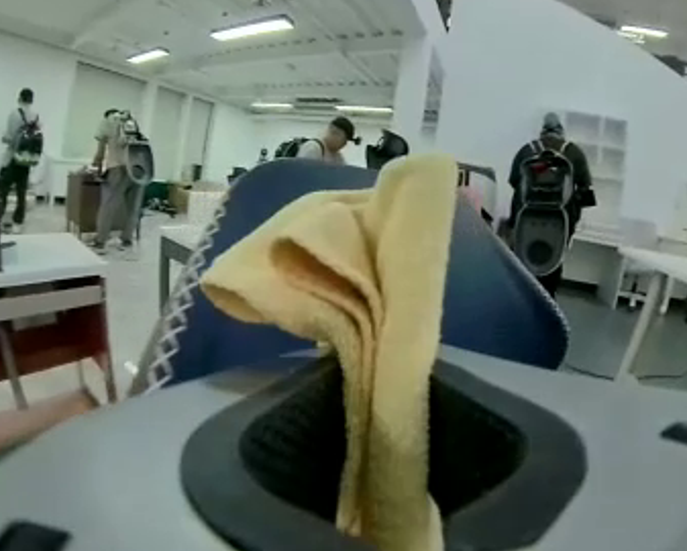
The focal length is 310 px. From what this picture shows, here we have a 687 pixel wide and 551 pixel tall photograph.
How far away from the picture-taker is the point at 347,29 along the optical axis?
9.327 feet

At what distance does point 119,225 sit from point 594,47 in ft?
19.66

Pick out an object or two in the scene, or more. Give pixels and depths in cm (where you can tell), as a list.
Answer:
- blue chair (510, 282): 34.9 cm
- cloth (374, 294)

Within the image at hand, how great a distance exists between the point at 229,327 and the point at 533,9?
14.634 ft

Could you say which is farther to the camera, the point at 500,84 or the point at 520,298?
the point at 500,84

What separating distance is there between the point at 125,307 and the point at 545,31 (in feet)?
16.51

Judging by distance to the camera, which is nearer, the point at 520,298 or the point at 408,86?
the point at 520,298

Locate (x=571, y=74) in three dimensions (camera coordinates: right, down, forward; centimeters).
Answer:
(253.4, -209.5, 234.9)

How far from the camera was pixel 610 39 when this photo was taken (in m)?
2.05

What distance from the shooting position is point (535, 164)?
161.6cm

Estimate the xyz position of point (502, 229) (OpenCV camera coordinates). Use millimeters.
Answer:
(1457, -374, 2586)

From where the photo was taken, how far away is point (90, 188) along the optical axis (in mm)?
2959

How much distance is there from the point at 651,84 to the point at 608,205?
1571mm

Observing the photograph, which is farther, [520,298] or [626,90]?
[626,90]

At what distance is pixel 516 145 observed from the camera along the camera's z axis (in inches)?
109.77

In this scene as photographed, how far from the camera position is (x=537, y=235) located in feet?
5.38

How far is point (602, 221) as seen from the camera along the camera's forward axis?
254.5 centimetres

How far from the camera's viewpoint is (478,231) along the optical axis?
34.1 centimetres
